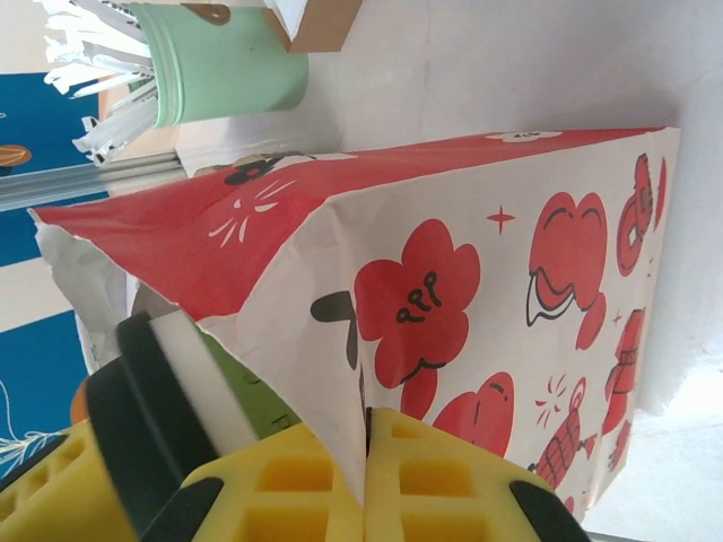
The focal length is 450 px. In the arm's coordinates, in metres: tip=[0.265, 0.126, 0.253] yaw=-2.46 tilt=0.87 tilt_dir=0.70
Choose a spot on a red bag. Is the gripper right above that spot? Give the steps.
Red bag: at (452, 282)
Where the gripper would land: (716, 200)
Offset right in the image: about -0.010 m
Offset up in the image: about 0.017 m (as if seen from straight overhead; perspective puts the point's pixel below the landing spot)
Image right, in the arm's axes = (cos(yaw), sin(yaw)) = (cos(-2.46), sin(-2.46)) = (-0.777, -0.630)
Image up, in the arm's axes = (-sin(yaw), cos(yaw)) = (0.630, -0.777)
Move = offset right * image right + offset up * image up = -0.010 * (-0.777, -0.630) + 0.017 * (0.630, -0.777) = (0.018, -0.007) m
New position = tip + move = (0.265, 0.126) + (0.018, -0.007) = (0.283, 0.119) m
Length of the move = sqrt(0.018^2 + (-0.007)^2) = 0.019 m
Lined up (within 0.02 m)? 0.019 < 0.02, so yes
